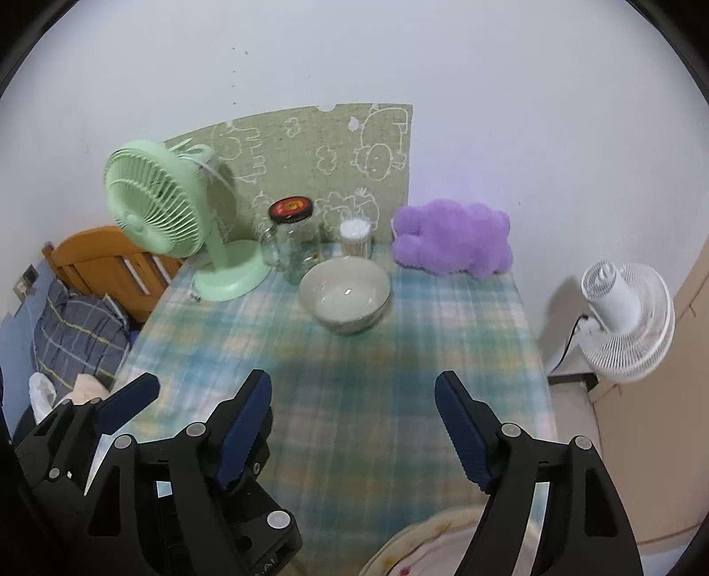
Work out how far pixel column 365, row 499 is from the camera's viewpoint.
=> 243 millimetres
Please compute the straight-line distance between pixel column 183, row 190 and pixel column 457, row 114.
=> 419 millimetres
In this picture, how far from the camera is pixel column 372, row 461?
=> 274 millimetres
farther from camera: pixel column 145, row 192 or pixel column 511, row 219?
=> pixel column 511, row 219
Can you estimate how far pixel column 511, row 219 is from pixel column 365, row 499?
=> 537 millimetres
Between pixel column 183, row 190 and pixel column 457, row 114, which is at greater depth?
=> pixel column 457, row 114
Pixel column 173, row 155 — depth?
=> 244 millimetres
